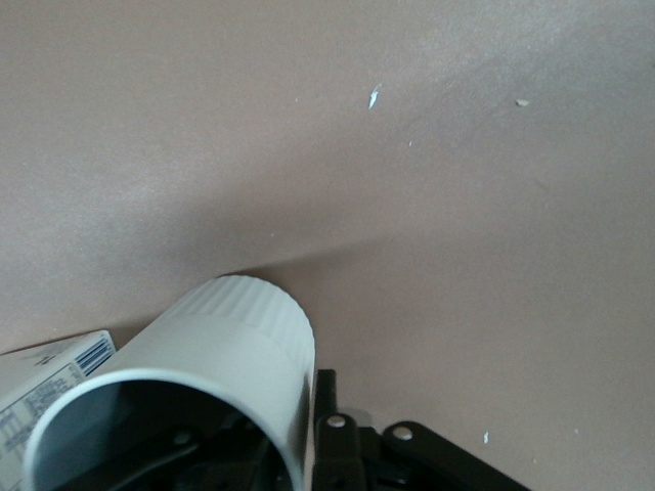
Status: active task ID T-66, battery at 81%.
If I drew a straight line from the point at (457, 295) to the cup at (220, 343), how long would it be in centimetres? 11.6 cm
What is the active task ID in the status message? The active task ID is T-66.
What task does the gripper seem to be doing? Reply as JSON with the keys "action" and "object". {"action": "gripping or handling", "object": "white cylindrical container"}
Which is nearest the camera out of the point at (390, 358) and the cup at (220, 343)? The cup at (220, 343)
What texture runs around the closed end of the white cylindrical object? Fine ridges or grooves
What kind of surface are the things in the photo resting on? They are on a plain, brownish surface with a few tiny scraps on it.
